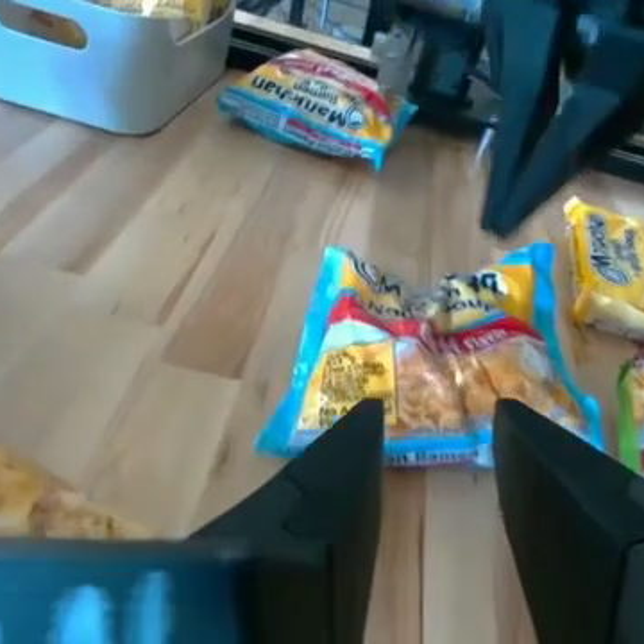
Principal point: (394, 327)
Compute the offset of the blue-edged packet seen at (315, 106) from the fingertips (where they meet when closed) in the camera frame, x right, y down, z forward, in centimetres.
[-6.9, -18.5, 32.7]
